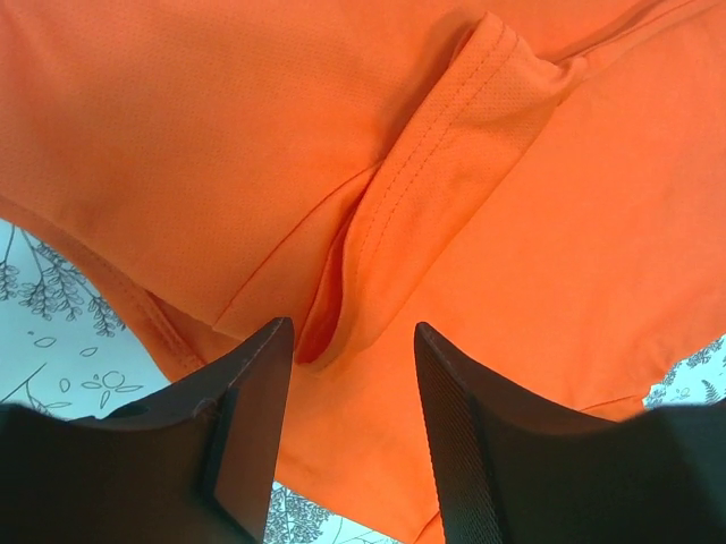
| farther target (the spot at pixel 160,92, the spot at pixel 347,88) | the spot at pixel 347,88 |
| which nearer the spot at pixel 614,377 vs the spot at pixel 220,365 | the spot at pixel 220,365 |
| the spot at pixel 387,161 depth estimate | 162 mm |
| camera-to-spot at pixel 353,27 distance | 150 mm |
| camera range to the spot at pixel 331,436 | 229 mm |
| the spot at pixel 387,161 to the spot at pixel 353,27 dist | 46 mm |
